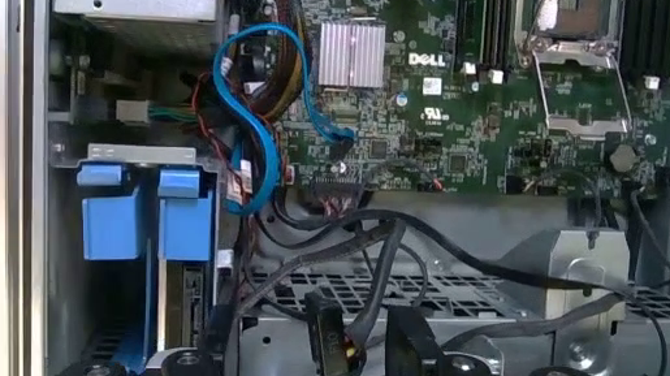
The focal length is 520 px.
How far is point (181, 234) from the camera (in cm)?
21.4
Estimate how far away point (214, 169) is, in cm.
21.6
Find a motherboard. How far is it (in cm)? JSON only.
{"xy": [474, 63], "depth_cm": 33.2}
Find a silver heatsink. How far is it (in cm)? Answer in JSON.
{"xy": [353, 46], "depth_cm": 34.1}
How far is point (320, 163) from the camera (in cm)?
35.3
